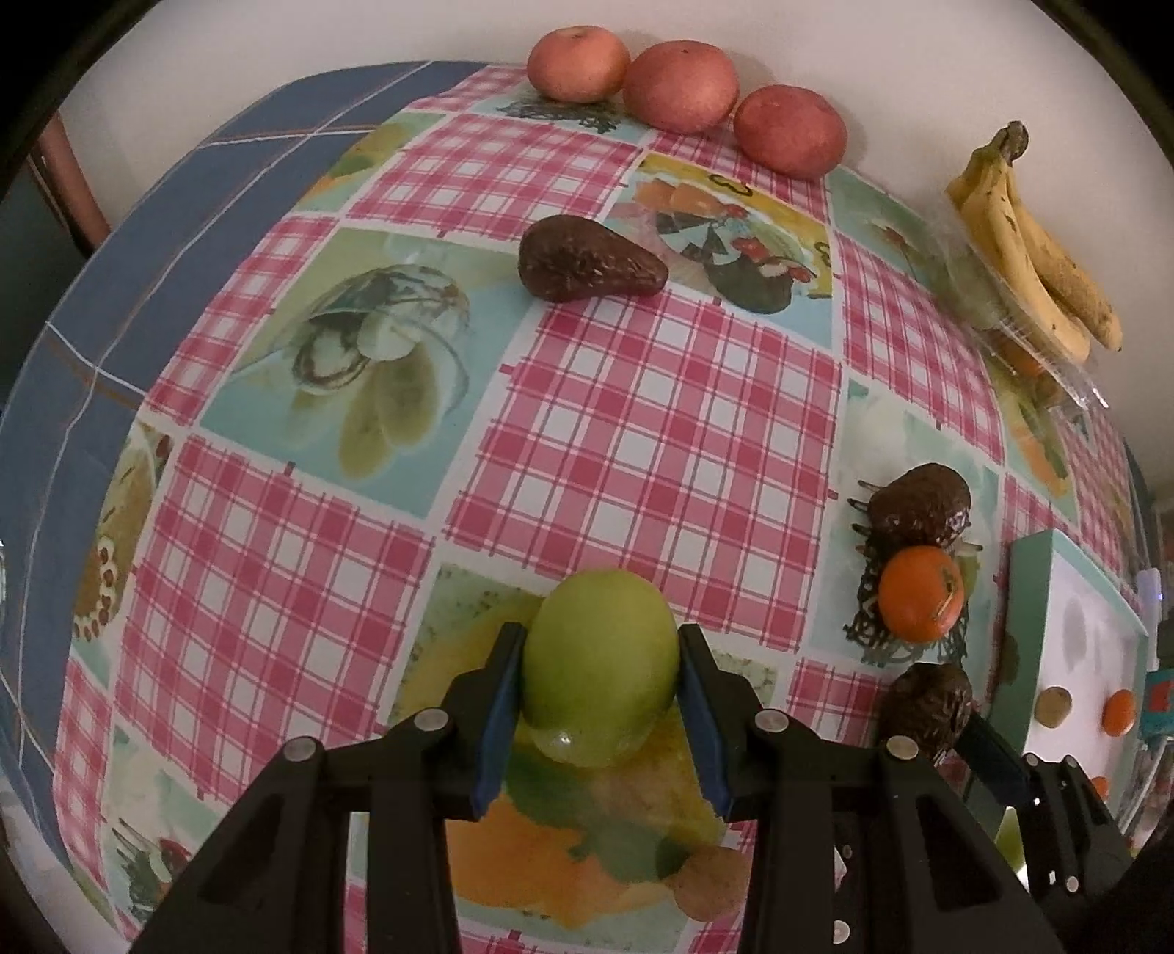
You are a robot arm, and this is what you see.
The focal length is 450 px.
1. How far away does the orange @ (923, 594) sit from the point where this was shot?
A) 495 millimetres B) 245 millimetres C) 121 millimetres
C)
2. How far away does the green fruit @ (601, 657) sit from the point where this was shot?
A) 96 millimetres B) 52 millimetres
A)
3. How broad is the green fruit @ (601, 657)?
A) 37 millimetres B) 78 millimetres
A)
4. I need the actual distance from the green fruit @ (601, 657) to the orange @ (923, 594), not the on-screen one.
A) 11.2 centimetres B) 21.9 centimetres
A)
